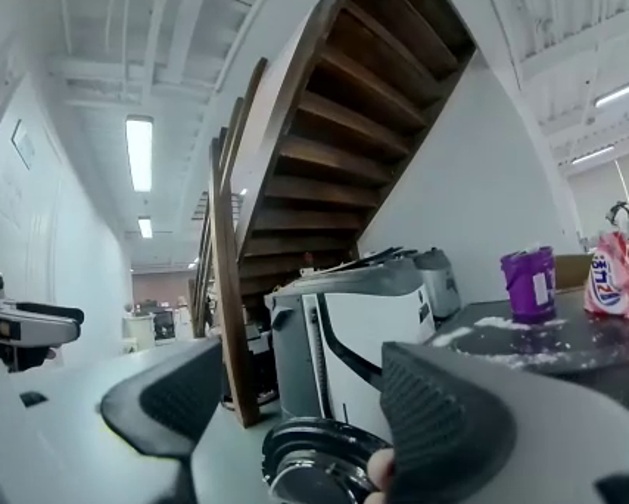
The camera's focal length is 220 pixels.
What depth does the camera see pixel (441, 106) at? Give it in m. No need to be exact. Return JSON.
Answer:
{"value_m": 1.42}
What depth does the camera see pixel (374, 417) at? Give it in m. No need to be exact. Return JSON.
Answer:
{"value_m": 0.66}
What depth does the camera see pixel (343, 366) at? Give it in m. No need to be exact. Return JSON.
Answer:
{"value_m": 0.75}
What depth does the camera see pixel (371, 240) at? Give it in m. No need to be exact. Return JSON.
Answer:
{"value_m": 2.13}
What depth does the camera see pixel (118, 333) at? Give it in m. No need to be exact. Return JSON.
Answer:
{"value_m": 2.80}
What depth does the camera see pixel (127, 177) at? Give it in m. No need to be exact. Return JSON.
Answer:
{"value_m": 2.20}
